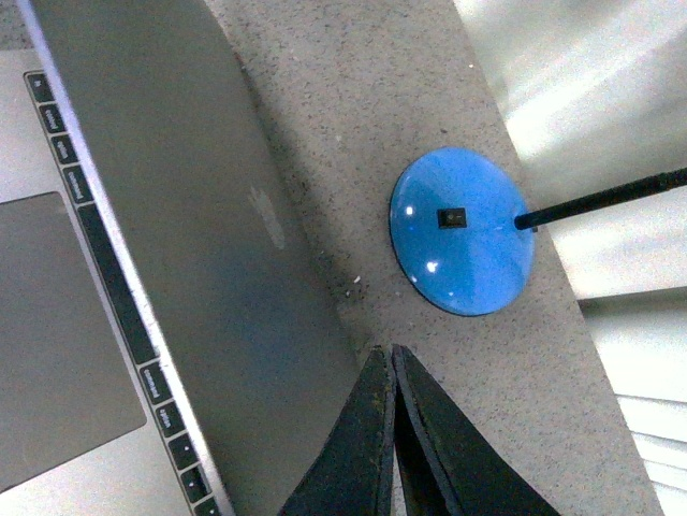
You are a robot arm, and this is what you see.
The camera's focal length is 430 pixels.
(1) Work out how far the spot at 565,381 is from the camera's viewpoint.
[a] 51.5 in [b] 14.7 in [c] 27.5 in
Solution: [b]
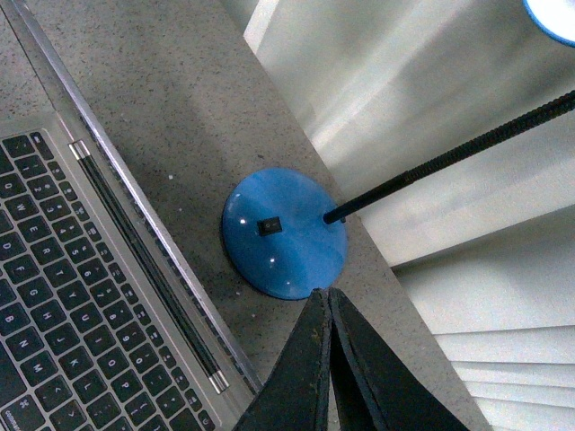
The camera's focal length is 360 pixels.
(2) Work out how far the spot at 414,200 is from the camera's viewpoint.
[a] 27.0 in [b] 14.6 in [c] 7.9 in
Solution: [b]
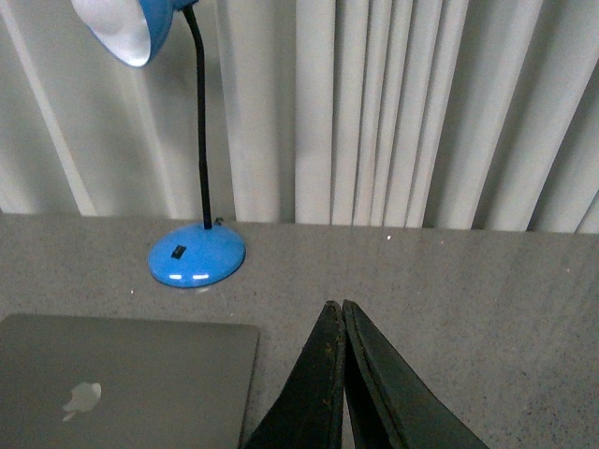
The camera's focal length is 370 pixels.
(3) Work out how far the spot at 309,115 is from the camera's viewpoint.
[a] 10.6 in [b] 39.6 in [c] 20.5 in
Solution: [c]
